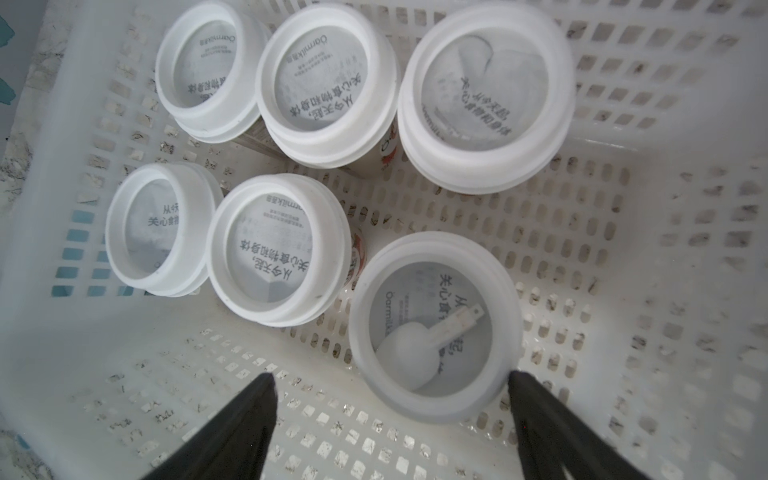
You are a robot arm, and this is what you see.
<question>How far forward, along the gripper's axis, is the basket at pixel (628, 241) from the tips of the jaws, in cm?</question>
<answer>7.8</answer>
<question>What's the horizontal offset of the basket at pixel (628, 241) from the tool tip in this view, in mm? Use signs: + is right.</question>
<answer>140</answer>
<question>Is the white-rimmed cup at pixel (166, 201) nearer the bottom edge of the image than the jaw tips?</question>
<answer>no</answer>
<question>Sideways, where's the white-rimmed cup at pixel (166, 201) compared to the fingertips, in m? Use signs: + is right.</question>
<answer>-0.121</answer>
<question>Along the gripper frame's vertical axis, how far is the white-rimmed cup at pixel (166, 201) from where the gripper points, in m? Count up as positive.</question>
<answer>0.039</answer>
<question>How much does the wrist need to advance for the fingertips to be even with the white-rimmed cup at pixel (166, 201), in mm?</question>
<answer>75</answer>
